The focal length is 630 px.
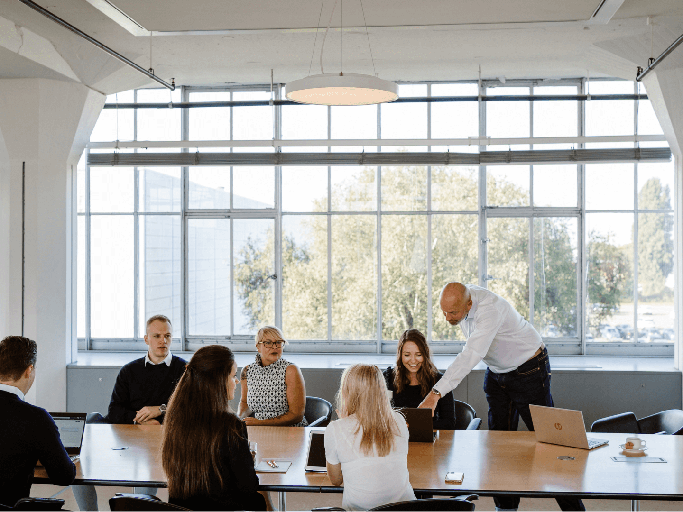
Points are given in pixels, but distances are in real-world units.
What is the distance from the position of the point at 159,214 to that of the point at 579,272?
562 centimetres

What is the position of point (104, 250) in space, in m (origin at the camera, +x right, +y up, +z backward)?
(-3.25, 0.07, -8.60)

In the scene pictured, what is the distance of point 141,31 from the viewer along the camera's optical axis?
5.29 meters

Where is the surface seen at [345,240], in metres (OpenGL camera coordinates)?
(0.05, 0.21, -8.34)

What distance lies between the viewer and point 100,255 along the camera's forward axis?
8604 millimetres

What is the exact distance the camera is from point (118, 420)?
4967 mm

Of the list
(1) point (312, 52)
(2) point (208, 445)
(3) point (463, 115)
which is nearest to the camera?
(2) point (208, 445)

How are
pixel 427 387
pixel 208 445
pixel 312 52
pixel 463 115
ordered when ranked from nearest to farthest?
pixel 208 445 < pixel 427 387 < pixel 312 52 < pixel 463 115

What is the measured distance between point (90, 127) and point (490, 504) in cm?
602

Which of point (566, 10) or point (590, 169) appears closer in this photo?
point (566, 10)

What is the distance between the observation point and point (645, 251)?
25.9 feet

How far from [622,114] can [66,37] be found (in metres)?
6.59

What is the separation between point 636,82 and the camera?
7.89 meters

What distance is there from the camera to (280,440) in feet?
13.9

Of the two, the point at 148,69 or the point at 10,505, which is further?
the point at 148,69

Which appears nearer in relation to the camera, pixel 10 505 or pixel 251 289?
pixel 10 505

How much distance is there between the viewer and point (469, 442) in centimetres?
414

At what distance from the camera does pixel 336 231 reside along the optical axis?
8.36 m

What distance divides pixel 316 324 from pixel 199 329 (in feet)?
5.22

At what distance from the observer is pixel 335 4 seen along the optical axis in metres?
4.90

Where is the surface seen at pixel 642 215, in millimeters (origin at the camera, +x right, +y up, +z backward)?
(3826, 509, -7911)

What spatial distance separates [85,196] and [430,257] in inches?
188

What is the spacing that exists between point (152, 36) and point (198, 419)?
4221 millimetres
